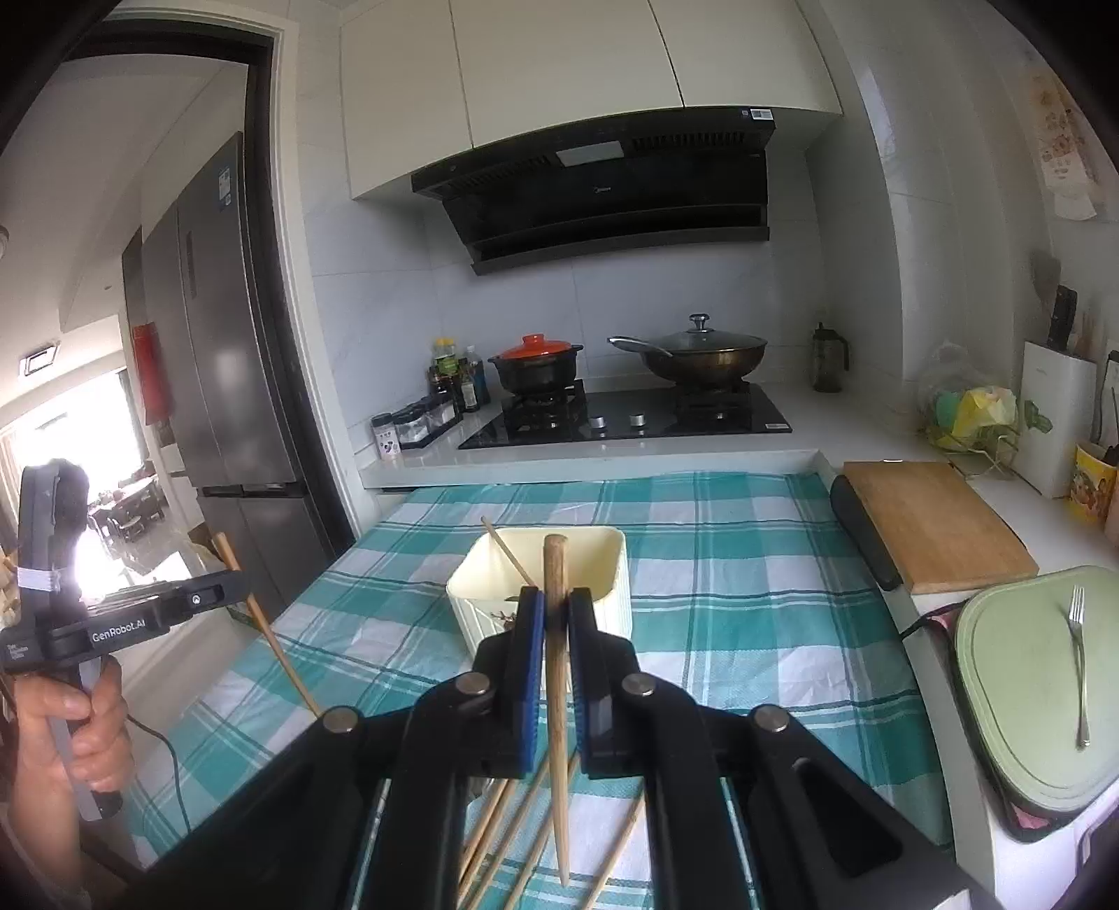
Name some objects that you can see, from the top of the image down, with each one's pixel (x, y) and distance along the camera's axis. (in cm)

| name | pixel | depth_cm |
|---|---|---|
| black range hood | [689, 175] | 84.4 |
| black pot | [547, 373] | 104.5 |
| black gas stove | [572, 414] | 108.0 |
| gray refrigerator | [258, 481] | 108.3 |
| cream plastic container | [478, 591] | 44.1 |

